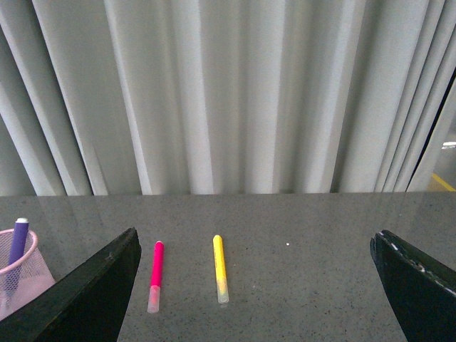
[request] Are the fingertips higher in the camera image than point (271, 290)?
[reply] Yes.
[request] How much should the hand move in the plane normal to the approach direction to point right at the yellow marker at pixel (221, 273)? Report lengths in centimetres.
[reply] To center the yellow marker at pixel (221, 273) on the tool axis, the gripper moves 2.0 cm to the left and 28.6 cm down.
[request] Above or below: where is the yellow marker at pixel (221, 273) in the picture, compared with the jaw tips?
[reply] The yellow marker at pixel (221, 273) appears below the jaw tips in the picture.
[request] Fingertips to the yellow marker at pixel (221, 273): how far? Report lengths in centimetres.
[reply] The gap from the gripper tips to the yellow marker at pixel (221, 273) is around 36.7 cm.
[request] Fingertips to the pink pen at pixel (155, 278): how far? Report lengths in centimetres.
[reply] The gap from the gripper tips to the pink pen at pixel (155, 278) is around 38.1 cm.
